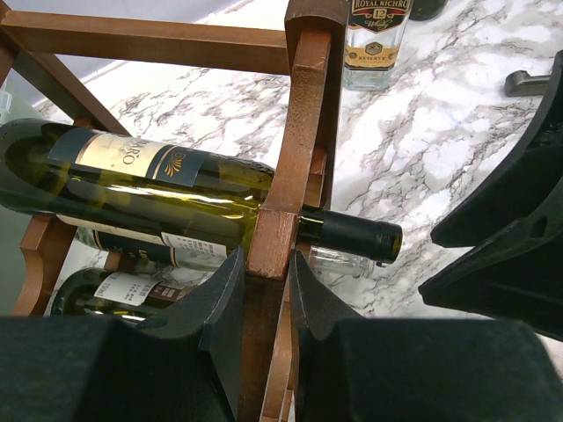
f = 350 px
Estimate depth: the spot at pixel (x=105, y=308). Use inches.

11.8 in

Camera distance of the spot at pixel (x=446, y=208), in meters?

0.395 m

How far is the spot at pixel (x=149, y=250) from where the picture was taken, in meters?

0.259 m

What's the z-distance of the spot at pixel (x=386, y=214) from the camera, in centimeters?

39.9 cm

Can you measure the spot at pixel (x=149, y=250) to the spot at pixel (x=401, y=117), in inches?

13.5 in

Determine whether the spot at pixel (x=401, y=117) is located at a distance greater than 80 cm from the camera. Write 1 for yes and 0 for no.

0

